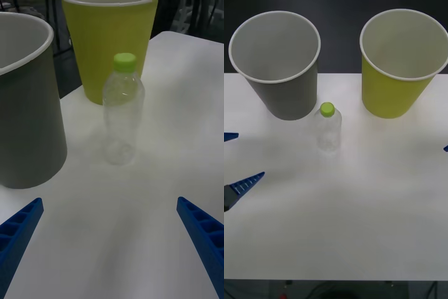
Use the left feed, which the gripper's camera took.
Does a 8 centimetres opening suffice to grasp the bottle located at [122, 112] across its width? yes
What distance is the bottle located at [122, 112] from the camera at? Roughly 269 millimetres.
